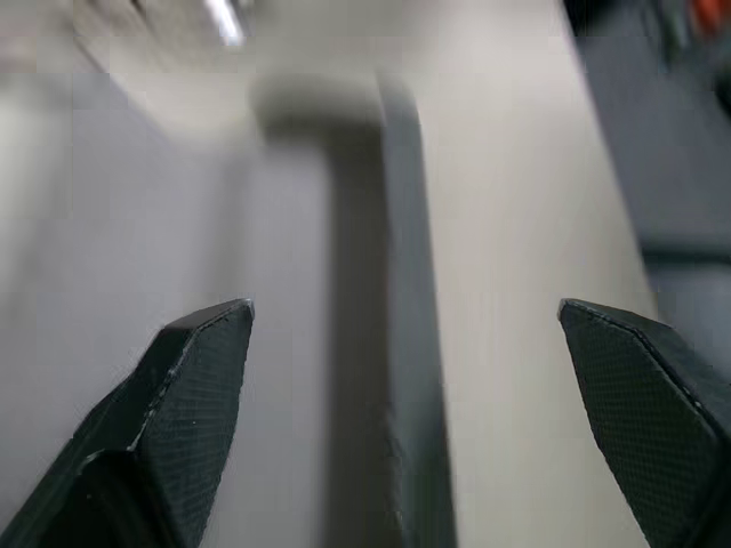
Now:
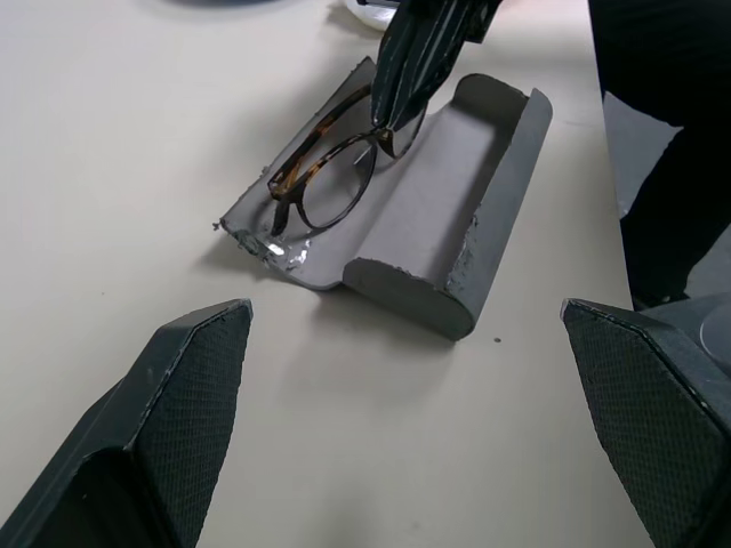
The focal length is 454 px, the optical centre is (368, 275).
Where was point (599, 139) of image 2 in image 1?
[586, 137]
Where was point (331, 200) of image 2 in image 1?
hidden
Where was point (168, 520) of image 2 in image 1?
on the gripper
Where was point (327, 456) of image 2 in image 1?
out of view
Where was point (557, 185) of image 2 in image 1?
[554, 235]
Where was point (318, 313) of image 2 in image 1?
out of view
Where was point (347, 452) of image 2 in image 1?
out of view
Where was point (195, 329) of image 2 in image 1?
on the gripper
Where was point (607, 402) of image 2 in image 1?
on the gripper
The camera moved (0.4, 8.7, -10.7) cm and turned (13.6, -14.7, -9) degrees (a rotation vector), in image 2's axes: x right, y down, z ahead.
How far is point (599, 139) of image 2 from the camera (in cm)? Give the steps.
In image 1: (586, 137)
Lens distortion: small
With the camera's turn undone = (586, 137) rotated by (-13.6, 14.7, 9) degrees = (755, 285)
Disparity in x = 755 - 599 = 156 px
Pixels from centre = 755 - 368 = 387 px
Depth = (focal length * move right - pixels from centre * move ahead) / disparity = (454 * 0.4 - 387 * (-10.7)) / 156 = (181.6 - (-4140.9)) / 156 = 4322.5 / 156 = 27.7 cm
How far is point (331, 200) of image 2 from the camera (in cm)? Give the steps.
In image 1: hidden, so can't triangulate
Depth by eye: about 24.3 cm
